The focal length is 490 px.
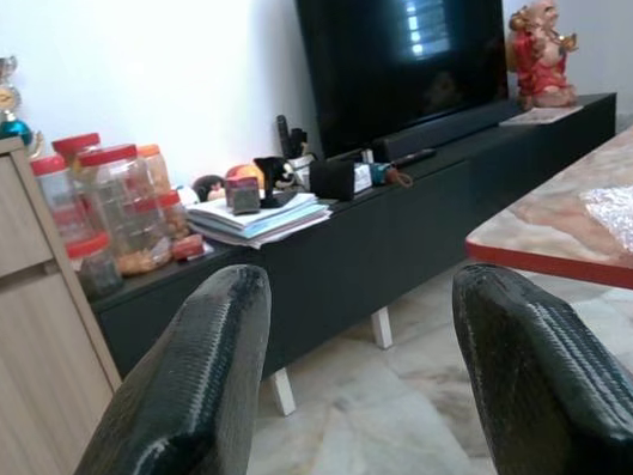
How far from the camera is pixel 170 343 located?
6.8 cm

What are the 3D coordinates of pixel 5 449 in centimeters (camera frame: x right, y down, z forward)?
(-44.6, 30.4, 70.1)

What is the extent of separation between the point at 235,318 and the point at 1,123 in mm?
1278

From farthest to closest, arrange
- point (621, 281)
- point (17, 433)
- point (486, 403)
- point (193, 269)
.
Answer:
1. point (193, 269)
2. point (17, 433)
3. point (621, 281)
4. point (486, 403)

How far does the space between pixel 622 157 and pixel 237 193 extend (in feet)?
2.451

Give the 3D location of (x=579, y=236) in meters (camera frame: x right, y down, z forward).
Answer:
(0.222, -0.001, 0.404)

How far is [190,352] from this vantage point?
0.066 meters

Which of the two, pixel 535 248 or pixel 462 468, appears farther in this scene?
pixel 462 468

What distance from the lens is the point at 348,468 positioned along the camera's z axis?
1.130m

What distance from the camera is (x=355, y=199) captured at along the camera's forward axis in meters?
1.250

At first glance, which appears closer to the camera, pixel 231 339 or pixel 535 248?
pixel 231 339

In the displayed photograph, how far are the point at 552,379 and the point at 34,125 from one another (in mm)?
1321

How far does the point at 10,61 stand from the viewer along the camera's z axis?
1.092 meters

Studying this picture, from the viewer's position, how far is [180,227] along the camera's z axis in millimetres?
1172

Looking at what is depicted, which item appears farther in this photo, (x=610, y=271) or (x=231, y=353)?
(x=610, y=271)

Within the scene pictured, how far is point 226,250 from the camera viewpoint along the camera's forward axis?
1.046 metres

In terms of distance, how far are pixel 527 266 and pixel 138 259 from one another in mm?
820

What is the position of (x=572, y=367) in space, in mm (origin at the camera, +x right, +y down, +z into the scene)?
(33, 17, 61)

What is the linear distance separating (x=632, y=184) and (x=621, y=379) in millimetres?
507

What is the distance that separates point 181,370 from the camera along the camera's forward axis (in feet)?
0.206

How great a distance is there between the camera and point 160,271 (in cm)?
100.8

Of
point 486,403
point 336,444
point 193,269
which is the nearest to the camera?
point 486,403
